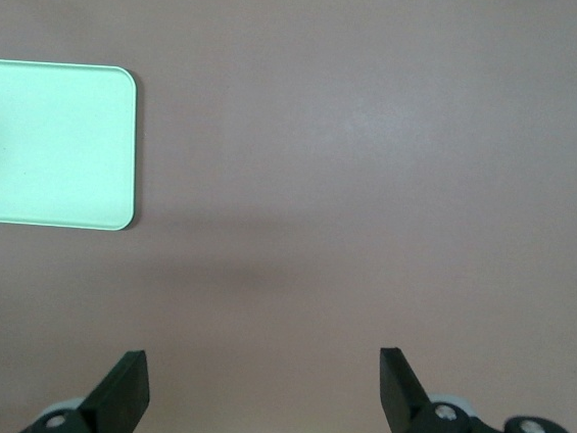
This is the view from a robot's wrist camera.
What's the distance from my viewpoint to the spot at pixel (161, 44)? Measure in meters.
approx. 0.625m

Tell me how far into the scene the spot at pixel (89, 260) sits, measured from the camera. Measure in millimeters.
approx. 679mm

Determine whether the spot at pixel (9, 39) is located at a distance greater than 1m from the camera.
nope

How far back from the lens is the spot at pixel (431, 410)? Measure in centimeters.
approx. 10.7cm

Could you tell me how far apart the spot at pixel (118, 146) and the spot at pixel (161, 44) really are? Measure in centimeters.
approx. 17.9cm

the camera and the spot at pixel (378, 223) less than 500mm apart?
nope

